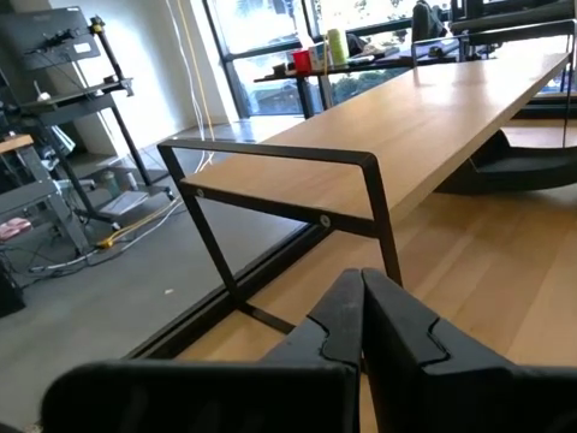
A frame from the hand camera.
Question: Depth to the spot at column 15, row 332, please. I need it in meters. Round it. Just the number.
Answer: 2.2

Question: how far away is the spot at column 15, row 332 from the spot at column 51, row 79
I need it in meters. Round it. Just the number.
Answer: 1.8

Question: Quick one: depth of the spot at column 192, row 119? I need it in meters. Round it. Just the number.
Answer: 4.5

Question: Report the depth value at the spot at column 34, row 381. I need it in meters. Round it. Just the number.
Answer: 1.8

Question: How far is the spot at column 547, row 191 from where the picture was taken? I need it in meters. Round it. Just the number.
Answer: 0.4

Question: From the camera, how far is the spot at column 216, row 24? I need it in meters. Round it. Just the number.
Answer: 4.2

